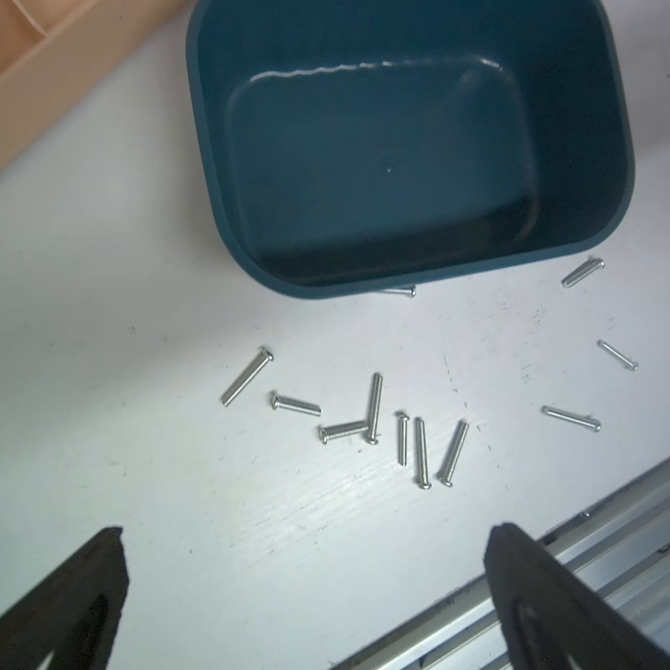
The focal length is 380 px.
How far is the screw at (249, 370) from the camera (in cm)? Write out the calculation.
True size ≈ 4.3 cm
Edges: (220, 401), (268, 351)
Apparent size = √((268 − 220)² + (401 − 351)²) = 69 px
Depth = focal length × true size / apparent size = 380 × 4.3 / 69 = 23.7 cm
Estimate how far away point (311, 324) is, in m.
0.25
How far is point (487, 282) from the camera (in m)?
0.27
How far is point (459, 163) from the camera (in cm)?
27.1
